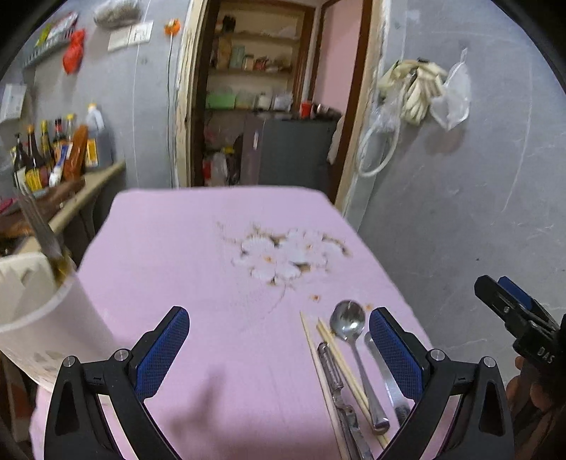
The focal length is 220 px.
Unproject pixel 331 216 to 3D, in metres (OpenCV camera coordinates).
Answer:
(0.107, -0.063, 0.440)

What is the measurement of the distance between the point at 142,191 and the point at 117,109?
0.461 m

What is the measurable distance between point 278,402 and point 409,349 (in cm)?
14.1

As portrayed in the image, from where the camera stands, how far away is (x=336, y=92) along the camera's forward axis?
1.185 m

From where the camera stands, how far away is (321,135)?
1.133 meters

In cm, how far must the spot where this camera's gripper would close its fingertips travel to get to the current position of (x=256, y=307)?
12.0

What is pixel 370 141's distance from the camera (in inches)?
30.80

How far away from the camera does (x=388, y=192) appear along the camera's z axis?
833mm

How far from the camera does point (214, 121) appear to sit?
166.7 cm

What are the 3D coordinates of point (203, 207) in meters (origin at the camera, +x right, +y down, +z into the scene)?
(-0.148, -0.076, 0.402)

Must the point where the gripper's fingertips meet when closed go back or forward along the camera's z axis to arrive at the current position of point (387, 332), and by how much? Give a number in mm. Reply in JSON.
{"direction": "back", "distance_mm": 44}

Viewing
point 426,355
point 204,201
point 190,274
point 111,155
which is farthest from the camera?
point 111,155

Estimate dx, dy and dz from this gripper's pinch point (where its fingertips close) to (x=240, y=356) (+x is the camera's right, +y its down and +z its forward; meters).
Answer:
(-0.037, 0.072, 0.060)

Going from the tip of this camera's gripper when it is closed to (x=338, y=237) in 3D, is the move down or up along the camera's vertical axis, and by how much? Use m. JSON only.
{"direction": "up", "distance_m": 0.050}

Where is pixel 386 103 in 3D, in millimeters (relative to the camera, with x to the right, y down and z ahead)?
(397, -529, 610)

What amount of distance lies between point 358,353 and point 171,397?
0.193 metres

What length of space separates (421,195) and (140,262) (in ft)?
2.769

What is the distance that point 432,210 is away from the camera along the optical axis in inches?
24.36

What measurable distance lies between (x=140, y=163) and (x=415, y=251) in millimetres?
1086

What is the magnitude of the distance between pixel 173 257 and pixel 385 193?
872 millimetres

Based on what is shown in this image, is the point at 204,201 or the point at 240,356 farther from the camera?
the point at 204,201

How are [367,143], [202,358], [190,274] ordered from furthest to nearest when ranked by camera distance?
[367,143], [190,274], [202,358]

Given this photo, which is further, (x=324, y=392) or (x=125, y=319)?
(x=125, y=319)

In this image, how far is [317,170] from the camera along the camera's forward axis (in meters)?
1.266

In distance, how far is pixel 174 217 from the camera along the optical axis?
361 millimetres

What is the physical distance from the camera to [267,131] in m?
1.033

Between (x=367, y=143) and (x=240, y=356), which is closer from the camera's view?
(x=240, y=356)
